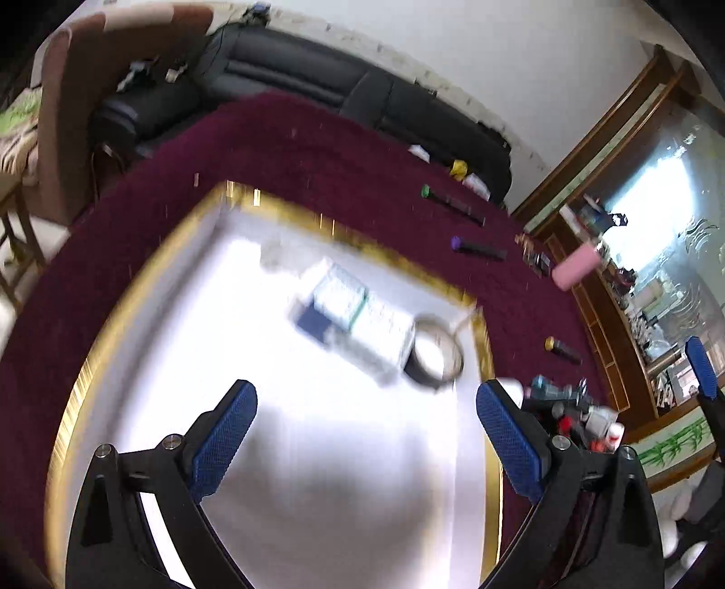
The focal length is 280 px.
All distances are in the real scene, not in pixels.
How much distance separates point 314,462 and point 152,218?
0.20 meters

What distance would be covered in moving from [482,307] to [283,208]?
0.800ft

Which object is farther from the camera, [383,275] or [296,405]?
[383,275]

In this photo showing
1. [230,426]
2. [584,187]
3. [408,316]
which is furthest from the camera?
[584,187]

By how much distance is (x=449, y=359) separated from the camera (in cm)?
19.7

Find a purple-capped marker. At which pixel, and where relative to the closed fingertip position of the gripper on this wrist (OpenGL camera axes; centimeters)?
(480,248), offset (17.1, 12.1, -24.6)

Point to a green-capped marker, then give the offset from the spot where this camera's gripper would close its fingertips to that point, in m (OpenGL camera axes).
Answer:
(453,204), offset (0.150, 0.206, -0.294)

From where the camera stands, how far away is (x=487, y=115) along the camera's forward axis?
1.21 m

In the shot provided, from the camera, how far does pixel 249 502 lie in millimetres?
103

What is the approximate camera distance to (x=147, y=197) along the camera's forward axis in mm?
160

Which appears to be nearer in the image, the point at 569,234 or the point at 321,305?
the point at 321,305

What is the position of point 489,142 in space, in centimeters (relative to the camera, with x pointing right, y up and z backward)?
(68.8, 90.2, -121.8)

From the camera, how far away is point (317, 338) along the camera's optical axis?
0.17m

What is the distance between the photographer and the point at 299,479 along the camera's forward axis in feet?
0.40

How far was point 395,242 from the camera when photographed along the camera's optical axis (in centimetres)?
28.5

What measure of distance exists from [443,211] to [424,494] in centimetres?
37.8

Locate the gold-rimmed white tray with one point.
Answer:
[113, 317]

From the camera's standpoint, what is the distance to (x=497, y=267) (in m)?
0.40

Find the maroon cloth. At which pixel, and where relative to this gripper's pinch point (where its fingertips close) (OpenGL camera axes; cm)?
(317, 150), offset (-5.9, 23.9, -18.7)

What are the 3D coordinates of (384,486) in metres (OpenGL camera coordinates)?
(0.012, -0.106, -0.140)

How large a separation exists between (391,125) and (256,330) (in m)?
1.29
